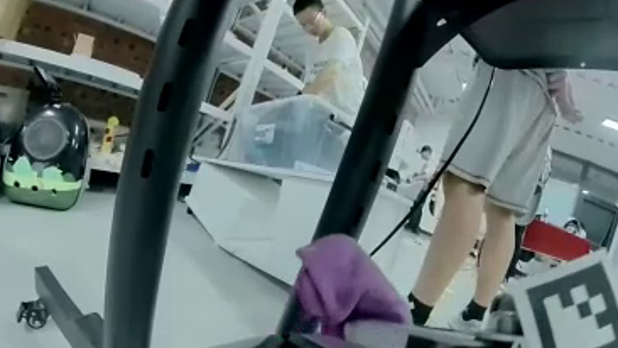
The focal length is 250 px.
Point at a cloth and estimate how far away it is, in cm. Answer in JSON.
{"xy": [348, 288], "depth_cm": 19.0}
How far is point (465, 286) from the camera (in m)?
1.715
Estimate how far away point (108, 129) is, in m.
1.230
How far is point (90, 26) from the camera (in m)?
1.206
